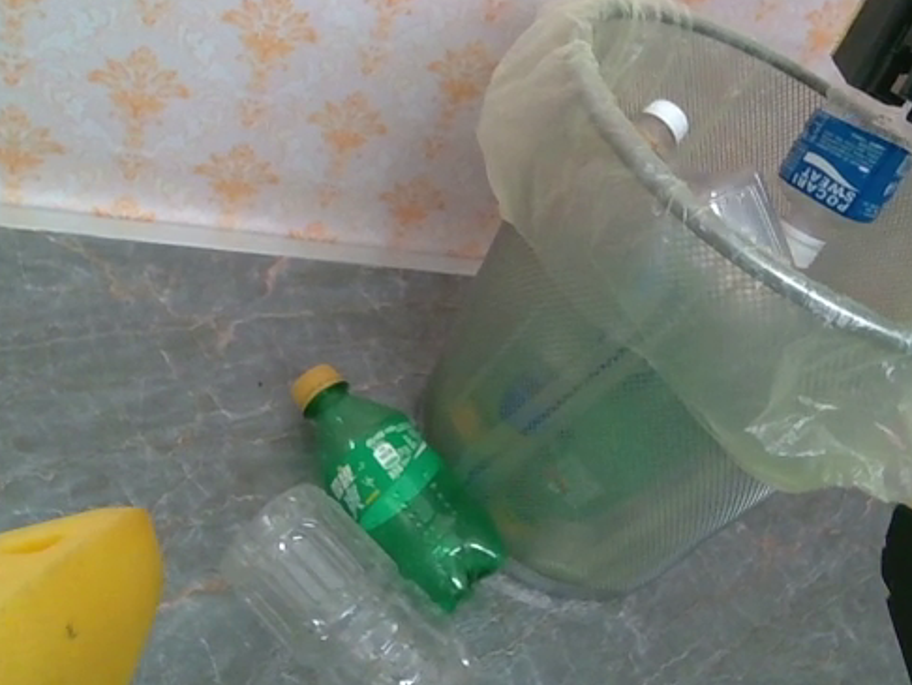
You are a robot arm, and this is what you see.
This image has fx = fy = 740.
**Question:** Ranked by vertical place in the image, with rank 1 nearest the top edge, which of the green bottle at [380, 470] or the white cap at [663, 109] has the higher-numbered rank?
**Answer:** the green bottle

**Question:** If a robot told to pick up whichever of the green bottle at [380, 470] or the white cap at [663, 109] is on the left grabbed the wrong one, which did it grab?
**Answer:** the white cap

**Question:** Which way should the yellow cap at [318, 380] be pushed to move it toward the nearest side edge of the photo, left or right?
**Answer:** left

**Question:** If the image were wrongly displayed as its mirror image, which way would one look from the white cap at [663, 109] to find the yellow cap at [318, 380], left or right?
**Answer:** right

